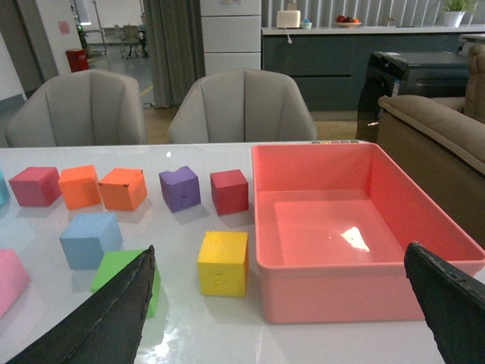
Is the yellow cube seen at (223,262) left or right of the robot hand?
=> left
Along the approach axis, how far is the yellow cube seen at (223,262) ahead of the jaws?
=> 8.0 in
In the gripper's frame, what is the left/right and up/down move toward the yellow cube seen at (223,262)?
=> 1.3 in left, 7.9 in down
